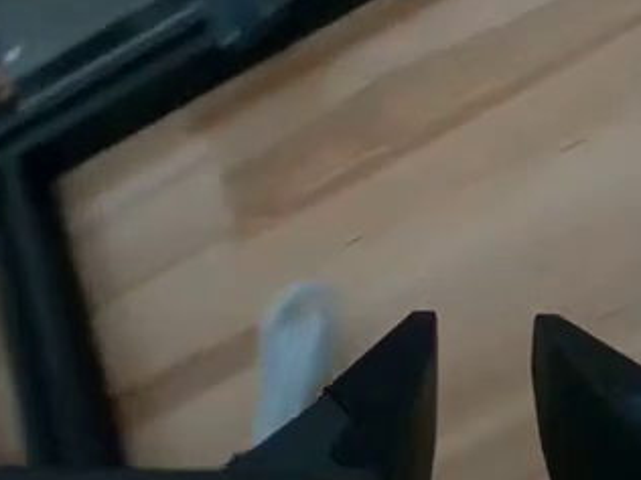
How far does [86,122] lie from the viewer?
0.263 metres

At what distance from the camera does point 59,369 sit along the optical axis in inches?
9.03

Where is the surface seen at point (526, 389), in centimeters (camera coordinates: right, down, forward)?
(6.0, 4.4, 18.4)

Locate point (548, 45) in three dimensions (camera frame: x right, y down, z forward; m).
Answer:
(0.079, -0.068, 0.217)

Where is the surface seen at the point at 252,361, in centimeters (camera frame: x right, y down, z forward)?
(-2.1, 3.9, 21.9)

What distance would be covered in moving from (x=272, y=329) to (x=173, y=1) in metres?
0.130

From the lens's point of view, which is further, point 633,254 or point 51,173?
point 51,173

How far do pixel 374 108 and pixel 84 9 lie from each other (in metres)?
1.494

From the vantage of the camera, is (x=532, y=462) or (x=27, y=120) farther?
(x=27, y=120)

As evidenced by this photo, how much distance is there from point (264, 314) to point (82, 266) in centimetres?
7.7

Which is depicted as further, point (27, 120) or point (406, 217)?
point (27, 120)

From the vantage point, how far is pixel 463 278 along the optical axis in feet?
0.661

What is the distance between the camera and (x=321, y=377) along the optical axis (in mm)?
206

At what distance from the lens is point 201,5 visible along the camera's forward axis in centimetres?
24.7

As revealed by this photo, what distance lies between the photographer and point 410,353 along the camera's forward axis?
0.284ft

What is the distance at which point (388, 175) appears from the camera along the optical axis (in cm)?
22.4

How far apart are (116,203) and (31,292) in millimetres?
43

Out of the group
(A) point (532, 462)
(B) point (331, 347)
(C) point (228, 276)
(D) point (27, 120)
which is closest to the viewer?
(A) point (532, 462)

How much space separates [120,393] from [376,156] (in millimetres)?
117

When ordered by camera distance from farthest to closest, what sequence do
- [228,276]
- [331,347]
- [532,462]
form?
[228,276] → [331,347] → [532,462]

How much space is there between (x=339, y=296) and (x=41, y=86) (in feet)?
0.495

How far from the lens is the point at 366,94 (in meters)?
0.238

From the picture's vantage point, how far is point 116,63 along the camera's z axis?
0.863ft
